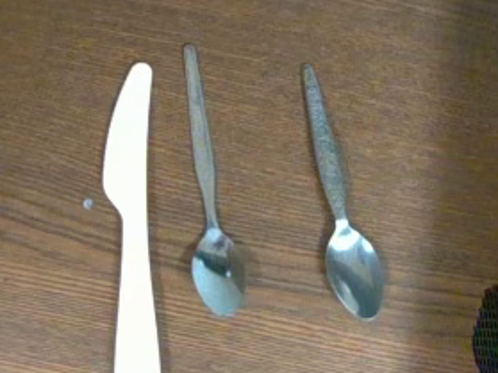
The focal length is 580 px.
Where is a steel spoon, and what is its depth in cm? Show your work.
Pixel: (218, 265)
Edges: (196, 49), (222, 314)
Apparent size = sqrt((222 - 196)^2 + (314 - 49)^2) = 266 px
Physical size: about 13.9 cm
Depth = focal length * physical size / apparent size = 580 * 13.9 / 266 = 30.3 cm
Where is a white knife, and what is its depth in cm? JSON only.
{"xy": [127, 138], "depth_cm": 30.7}
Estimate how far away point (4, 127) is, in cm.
30.6
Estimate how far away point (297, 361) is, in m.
0.290
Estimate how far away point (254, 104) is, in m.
0.314
